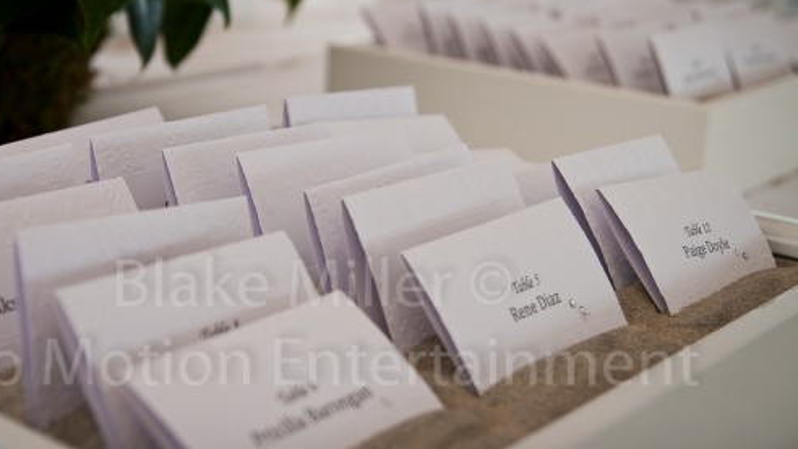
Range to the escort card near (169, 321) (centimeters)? 60
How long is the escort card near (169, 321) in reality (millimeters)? 90
